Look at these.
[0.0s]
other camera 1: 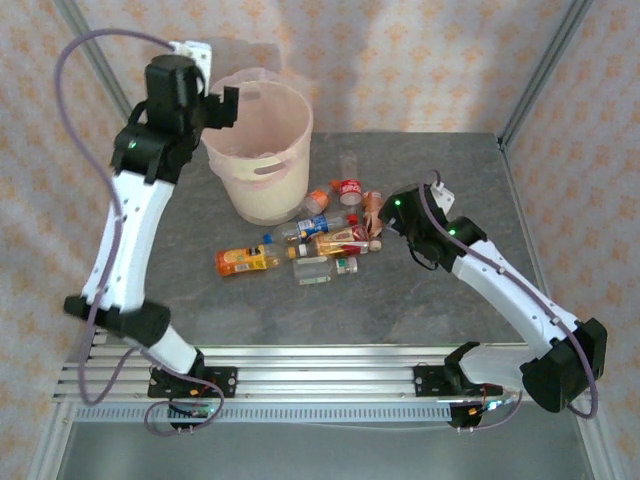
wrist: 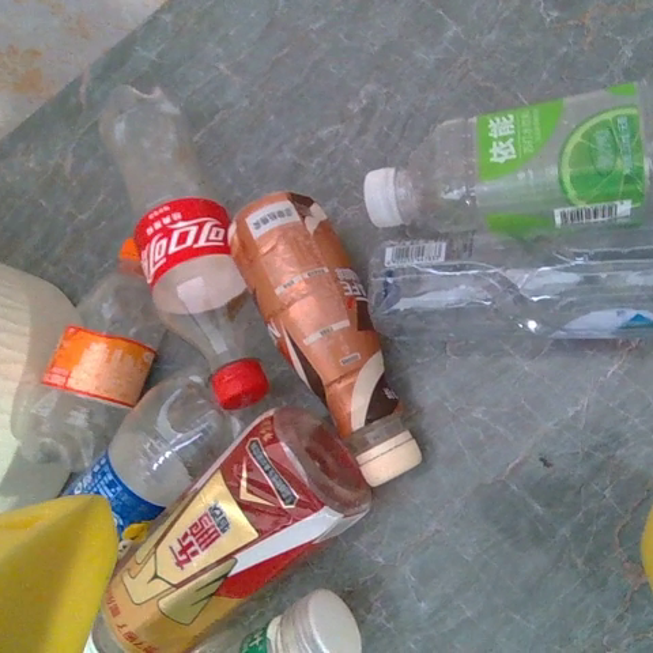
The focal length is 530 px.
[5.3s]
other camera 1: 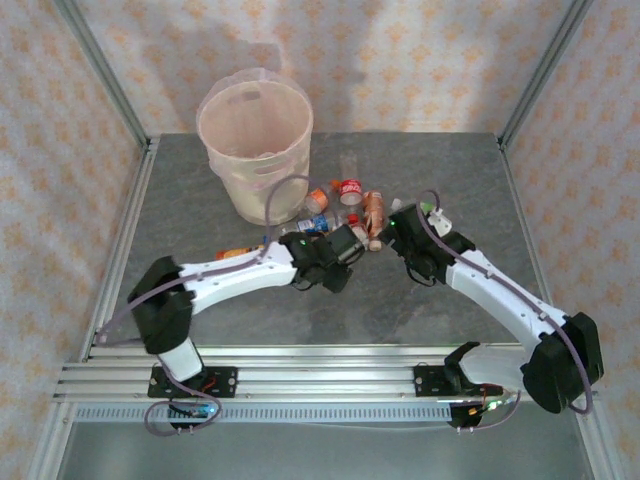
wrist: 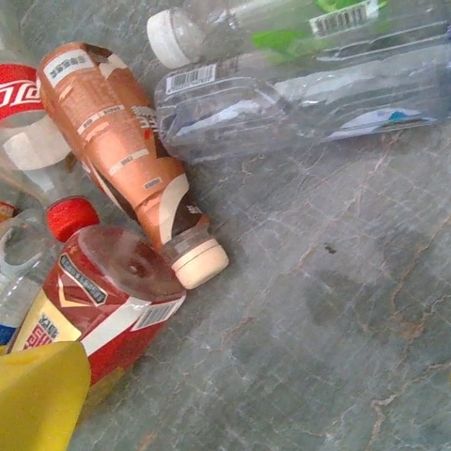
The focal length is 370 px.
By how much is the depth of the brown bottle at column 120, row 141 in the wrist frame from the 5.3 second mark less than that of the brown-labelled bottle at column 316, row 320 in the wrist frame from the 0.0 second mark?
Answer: 62 millimetres
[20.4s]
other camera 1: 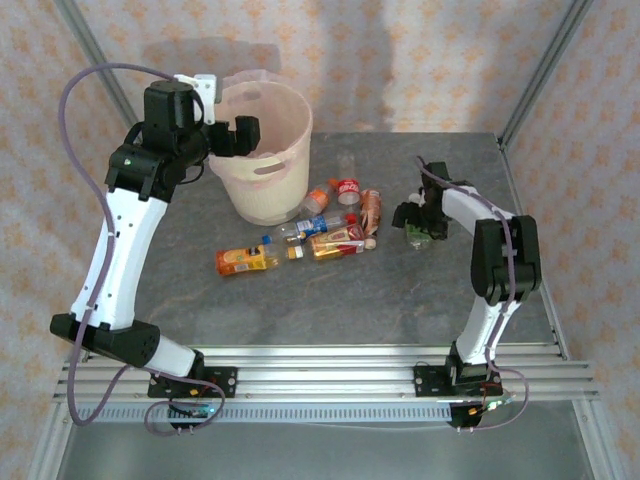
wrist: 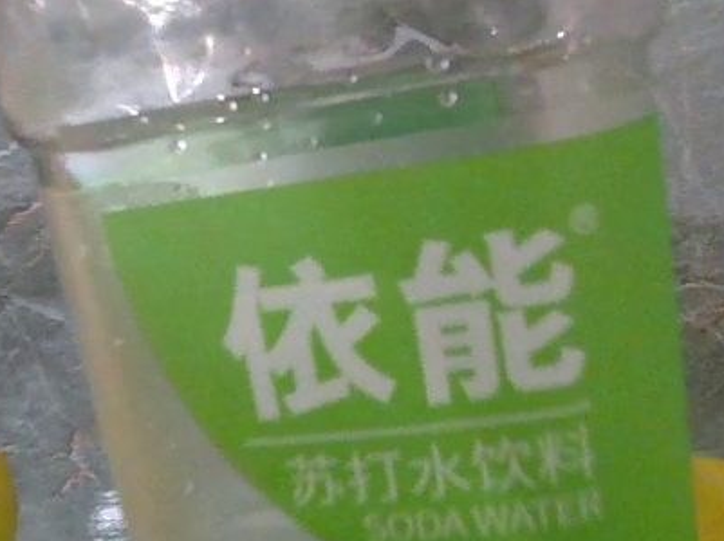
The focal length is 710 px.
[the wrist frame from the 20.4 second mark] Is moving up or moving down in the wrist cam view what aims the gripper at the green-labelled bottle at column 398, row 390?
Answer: up
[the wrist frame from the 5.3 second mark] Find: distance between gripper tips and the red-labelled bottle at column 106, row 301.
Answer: 132 millimetres
